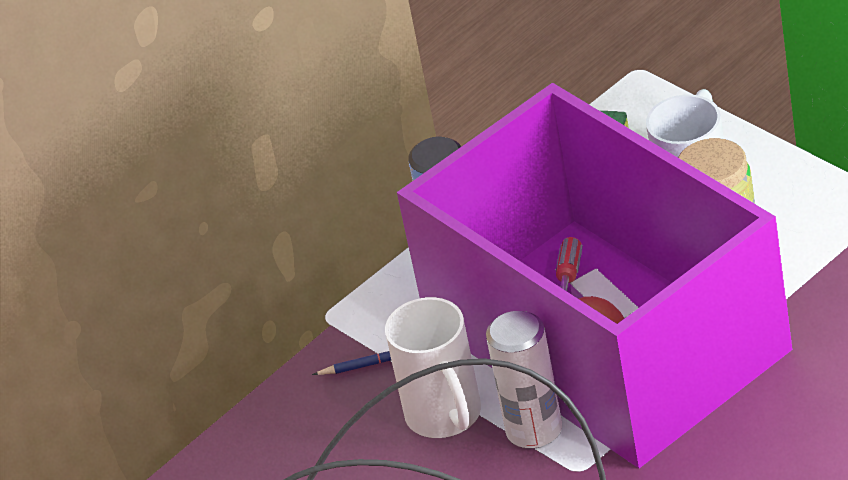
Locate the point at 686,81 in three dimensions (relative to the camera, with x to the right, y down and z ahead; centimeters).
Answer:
(35.8, -21.6, 489.4)

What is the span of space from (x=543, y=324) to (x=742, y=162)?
26.7 centimetres

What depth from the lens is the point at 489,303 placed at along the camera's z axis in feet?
10.932

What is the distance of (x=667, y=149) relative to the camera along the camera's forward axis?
348.1 cm

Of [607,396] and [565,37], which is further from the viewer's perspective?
[565,37]

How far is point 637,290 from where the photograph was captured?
3.450 m

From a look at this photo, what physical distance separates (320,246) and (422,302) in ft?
2.246

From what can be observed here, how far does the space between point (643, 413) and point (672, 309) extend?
10.6 centimetres

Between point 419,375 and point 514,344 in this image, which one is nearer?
point 419,375

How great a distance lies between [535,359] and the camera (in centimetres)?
324.4

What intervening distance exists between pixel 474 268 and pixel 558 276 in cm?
15.1

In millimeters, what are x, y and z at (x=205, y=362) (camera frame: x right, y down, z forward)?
(-239, 134, 3932)

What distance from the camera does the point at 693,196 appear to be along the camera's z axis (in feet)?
10.906

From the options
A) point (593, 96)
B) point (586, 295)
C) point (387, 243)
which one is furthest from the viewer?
point (593, 96)

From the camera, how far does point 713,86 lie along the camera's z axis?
4.877 m

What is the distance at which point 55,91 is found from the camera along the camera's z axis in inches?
141.33

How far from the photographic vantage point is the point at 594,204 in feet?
11.431
